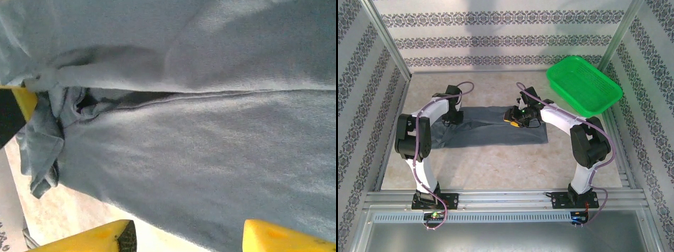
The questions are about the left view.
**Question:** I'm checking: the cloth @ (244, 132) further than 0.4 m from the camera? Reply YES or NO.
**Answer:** NO

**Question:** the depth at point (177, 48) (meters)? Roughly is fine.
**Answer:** 0.19 m

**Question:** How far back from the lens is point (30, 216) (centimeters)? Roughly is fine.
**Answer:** 59 cm

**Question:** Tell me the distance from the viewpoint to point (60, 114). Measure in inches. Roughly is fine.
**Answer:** 13 in

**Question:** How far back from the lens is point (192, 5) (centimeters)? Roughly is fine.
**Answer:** 17 cm

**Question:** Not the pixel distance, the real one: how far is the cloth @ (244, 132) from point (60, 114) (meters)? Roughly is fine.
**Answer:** 0.23 m

